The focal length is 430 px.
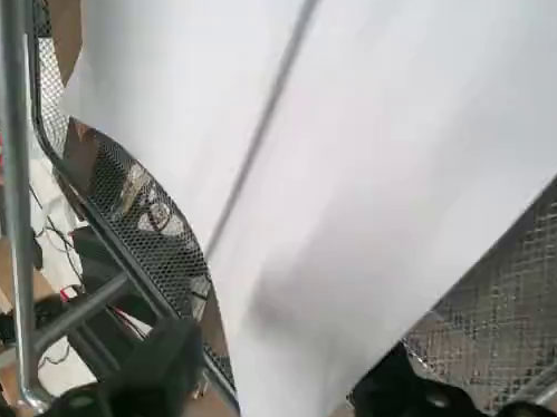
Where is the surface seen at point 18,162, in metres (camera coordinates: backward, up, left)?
(-0.133, 0.014, 0.078)

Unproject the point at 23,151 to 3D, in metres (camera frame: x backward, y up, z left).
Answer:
(-0.132, 0.017, 0.076)

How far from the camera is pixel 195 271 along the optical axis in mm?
280

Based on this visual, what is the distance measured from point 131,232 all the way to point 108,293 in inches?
1.66

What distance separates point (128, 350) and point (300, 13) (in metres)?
0.776

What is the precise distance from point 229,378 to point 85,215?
148 mm

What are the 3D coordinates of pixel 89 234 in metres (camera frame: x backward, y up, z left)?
(-0.719, -0.042, 0.306)

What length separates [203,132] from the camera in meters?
0.239

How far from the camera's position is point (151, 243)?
28.8cm

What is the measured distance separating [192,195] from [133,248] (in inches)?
2.21

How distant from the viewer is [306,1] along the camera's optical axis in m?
0.168

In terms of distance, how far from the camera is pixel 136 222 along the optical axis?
0.296 metres

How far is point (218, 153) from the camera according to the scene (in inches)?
9.26

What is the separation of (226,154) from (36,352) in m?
0.127

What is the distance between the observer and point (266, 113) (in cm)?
20.1

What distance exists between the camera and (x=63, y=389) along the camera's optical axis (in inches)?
56.66

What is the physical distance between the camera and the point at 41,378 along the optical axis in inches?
63.12

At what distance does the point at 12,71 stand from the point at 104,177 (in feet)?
0.679
